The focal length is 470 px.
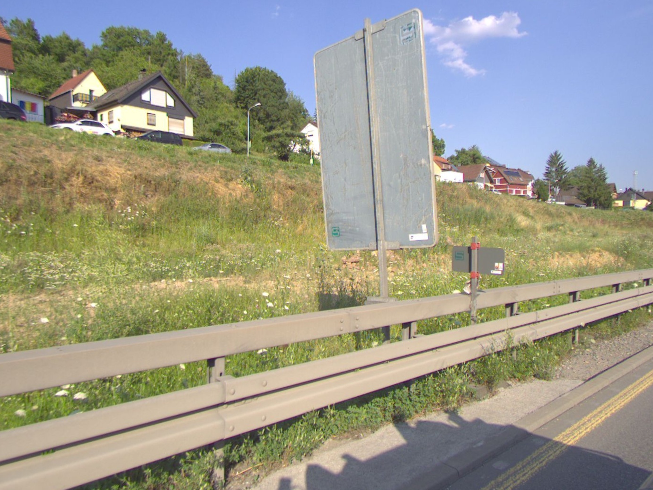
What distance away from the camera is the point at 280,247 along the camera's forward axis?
25.7 ft

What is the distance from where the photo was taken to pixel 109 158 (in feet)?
74.7

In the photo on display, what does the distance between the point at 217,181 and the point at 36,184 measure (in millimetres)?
10224

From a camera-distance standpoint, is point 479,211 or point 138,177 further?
point 479,211

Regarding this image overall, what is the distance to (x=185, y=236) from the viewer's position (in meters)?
19.3

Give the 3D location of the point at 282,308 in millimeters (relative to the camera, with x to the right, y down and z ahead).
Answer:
(-681, 945, 7214)

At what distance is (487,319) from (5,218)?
15560mm

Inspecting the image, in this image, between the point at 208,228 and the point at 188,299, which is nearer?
the point at 188,299

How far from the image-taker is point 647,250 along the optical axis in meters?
26.6

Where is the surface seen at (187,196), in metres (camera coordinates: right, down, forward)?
(-7.00, -2.35, 23.21)

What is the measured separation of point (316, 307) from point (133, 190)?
1656cm

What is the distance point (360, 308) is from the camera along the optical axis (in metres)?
8.41

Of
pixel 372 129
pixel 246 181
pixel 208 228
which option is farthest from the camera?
pixel 246 181

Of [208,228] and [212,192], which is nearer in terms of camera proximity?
[208,228]

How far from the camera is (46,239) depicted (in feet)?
49.4

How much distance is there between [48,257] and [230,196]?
14418 millimetres

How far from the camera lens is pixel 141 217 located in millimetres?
19770

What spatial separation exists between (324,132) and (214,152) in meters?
29.5

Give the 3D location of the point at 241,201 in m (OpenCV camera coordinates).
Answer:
(-4.75, -2.34, 25.82)

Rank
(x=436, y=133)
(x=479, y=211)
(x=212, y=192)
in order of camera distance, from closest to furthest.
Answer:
(x=436, y=133) → (x=212, y=192) → (x=479, y=211)

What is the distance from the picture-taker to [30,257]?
11648 mm

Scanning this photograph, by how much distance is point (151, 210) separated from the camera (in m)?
19.4

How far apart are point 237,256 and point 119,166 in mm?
10382
